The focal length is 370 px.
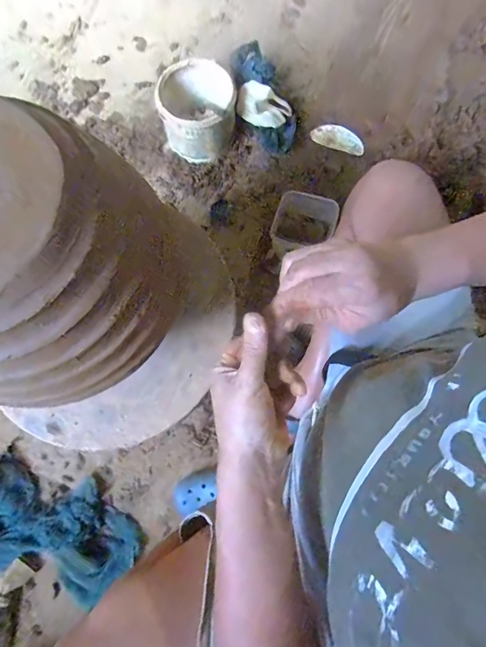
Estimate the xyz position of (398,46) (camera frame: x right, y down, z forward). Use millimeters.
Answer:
(485, -862, 1153)

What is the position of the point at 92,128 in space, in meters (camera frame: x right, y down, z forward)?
(-0.384, -0.498, 0.945)

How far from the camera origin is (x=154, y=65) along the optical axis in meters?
1.06

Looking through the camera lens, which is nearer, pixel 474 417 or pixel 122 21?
pixel 474 417

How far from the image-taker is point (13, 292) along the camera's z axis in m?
0.26

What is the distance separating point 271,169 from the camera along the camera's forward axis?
0.94 metres

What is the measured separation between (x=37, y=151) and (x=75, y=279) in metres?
0.10

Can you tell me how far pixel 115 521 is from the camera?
2.450ft

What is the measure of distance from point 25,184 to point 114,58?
102.8cm

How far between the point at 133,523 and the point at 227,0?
1320 mm

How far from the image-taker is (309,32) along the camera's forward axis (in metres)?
1.13

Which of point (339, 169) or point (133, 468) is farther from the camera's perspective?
point (339, 169)

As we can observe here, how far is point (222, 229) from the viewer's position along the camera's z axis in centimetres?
88.8

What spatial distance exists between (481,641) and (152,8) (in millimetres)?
1305

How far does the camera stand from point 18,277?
25.6 centimetres

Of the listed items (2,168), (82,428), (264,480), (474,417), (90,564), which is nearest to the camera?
(474,417)

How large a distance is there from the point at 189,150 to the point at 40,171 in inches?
27.91

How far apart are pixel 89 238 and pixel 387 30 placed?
1297mm

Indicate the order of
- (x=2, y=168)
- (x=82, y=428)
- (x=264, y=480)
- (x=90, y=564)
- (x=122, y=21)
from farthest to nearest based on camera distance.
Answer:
1. (x=122, y=21)
2. (x=90, y=564)
3. (x=82, y=428)
4. (x=264, y=480)
5. (x=2, y=168)

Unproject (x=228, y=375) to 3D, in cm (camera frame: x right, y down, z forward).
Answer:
(-1.4, 4.8, 34.0)

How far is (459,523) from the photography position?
0.628 feet

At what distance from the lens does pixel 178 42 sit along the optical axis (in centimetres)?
102.6

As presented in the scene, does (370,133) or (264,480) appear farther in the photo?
(370,133)
